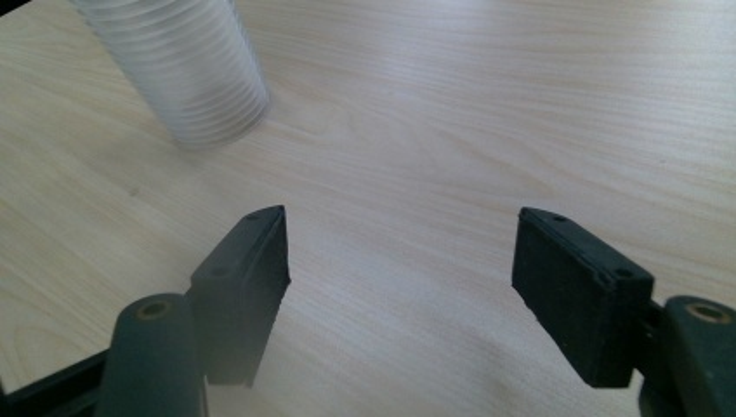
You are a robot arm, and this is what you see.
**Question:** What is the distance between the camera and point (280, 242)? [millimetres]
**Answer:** 96

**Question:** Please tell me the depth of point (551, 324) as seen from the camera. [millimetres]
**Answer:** 87

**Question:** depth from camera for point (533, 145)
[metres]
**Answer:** 0.188

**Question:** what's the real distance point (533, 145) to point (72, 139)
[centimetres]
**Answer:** 29.8

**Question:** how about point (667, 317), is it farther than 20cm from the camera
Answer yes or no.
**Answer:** no

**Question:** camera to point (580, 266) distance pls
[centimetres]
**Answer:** 7.4

